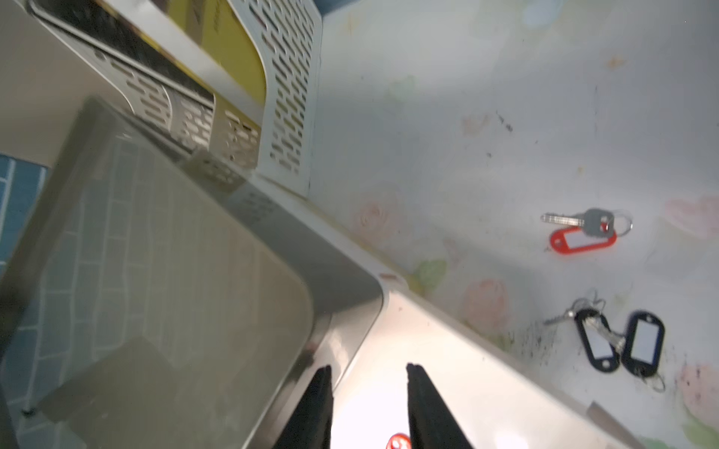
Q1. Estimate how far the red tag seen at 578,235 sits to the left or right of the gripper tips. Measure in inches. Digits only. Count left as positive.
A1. -7.8

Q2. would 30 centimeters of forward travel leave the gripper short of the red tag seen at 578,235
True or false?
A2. False.

